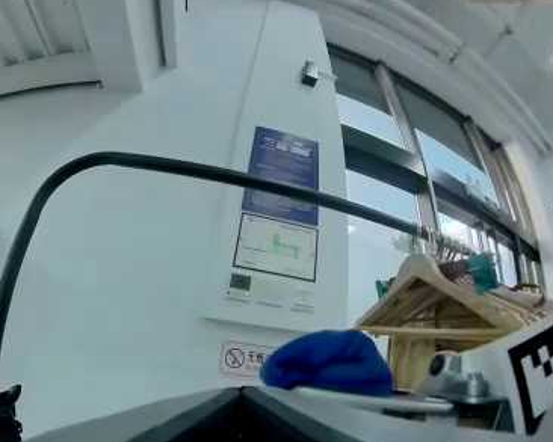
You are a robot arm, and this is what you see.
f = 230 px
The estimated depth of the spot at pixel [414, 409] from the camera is 88 millimetres.
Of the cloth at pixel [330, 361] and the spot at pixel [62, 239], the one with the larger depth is the spot at pixel [62, 239].
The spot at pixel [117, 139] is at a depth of 868 millimetres.
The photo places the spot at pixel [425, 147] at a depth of 2222 millimetres.
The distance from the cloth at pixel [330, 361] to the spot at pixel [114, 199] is 911 millimetres.
